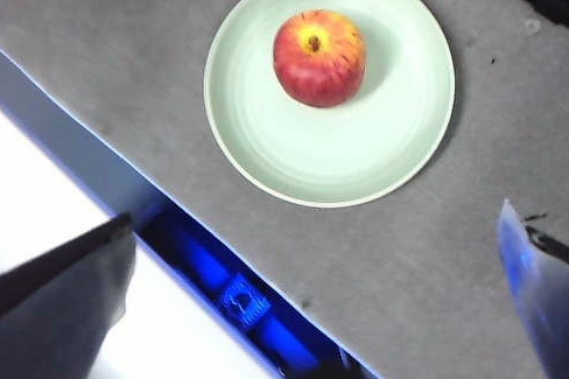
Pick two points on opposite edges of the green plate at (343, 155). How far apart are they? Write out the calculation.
Physical size ≈ 19.9 cm
Endpoints: (204, 85), (454, 85)
Size in the image = 454 - 204 = 250 px
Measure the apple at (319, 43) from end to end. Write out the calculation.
Physical size ≈ 7.2 cm
Endpoints: (319, 9), (319, 106)
Size in the image = 106 - 9 = 97 px
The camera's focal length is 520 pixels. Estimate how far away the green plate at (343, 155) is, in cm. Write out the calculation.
Distance from the camera = focal length * physical size / size in the image = 520 * 19.9 / 250 = 41.4 cm
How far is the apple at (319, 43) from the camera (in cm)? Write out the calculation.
Distance from the camera = focal length * physical size / size in the image = 520 * 7.2 / 97 = 38.6 cm
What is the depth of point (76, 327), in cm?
10.1
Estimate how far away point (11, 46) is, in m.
0.465
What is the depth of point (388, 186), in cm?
40.0
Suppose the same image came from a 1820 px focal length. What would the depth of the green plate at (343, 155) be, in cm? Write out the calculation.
Distance from the camera = focal length * physical size / size in the image = 1820 * 19.9 / 250 = 144.9 cm
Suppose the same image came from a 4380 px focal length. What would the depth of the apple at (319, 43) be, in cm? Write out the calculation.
Distance from the camera = focal length * physical size / size in the image = 4380 * 7.2 / 97 = 325.1 cm
